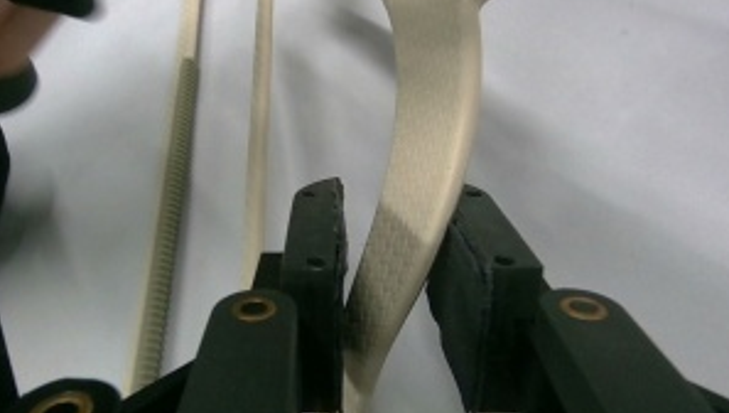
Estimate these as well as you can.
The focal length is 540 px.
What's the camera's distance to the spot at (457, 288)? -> around 3.2 inches
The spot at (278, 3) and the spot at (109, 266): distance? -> around 4.7 inches
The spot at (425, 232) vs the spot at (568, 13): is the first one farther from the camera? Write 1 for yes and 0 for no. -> 0
